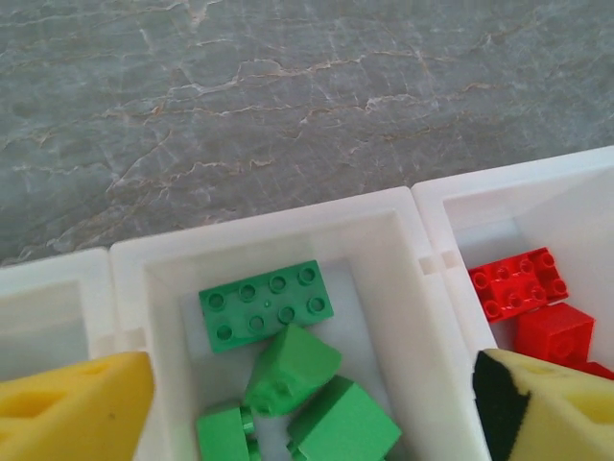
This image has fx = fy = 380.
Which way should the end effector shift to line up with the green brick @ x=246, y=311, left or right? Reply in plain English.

Hmm, left.

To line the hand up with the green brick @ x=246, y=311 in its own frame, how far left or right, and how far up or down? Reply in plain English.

The gripper should go 3.0 centimeters to the left and 4.4 centimeters down.

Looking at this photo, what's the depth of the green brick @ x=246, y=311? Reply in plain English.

Maybe 18.5 centimeters.

